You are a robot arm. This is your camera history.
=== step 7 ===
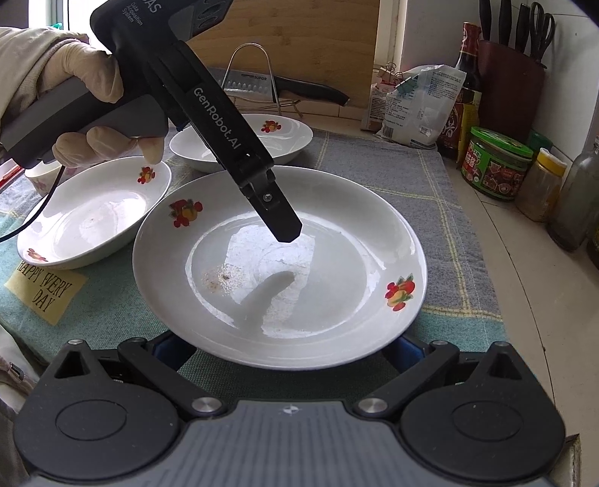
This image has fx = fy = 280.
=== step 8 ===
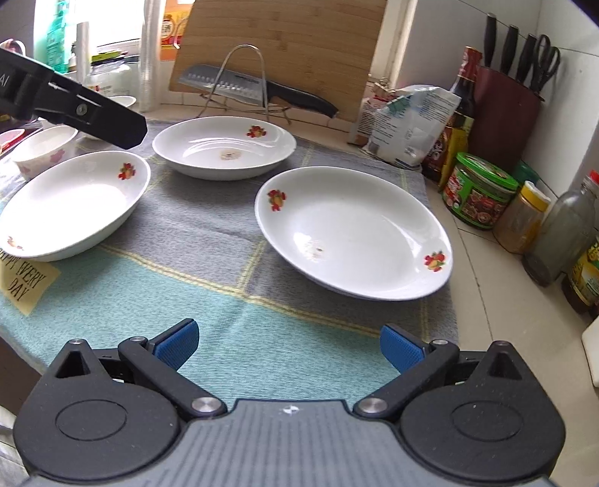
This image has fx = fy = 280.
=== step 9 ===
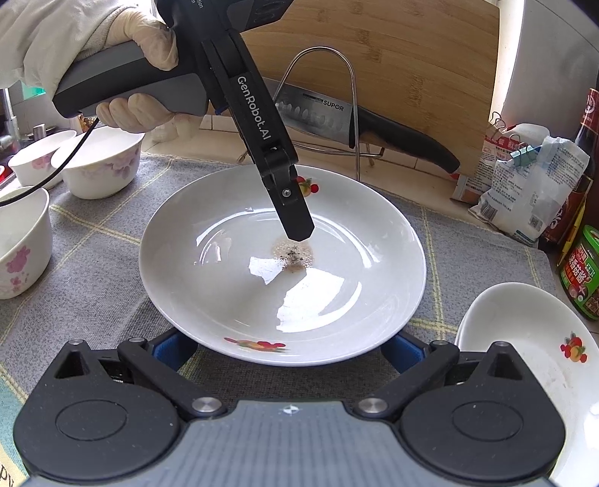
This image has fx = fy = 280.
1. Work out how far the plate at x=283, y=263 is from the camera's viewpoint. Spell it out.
eighteen centimetres
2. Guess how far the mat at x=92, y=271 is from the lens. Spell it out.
eighteen centimetres
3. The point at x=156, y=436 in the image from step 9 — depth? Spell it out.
four centimetres
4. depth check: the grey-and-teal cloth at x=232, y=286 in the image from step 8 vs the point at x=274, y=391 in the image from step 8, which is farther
the grey-and-teal cloth at x=232, y=286 in the image from step 8
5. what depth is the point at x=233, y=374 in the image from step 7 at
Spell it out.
fourteen centimetres
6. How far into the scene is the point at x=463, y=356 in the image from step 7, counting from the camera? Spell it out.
eight centimetres
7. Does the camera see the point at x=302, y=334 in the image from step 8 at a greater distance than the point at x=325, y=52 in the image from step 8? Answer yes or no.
no
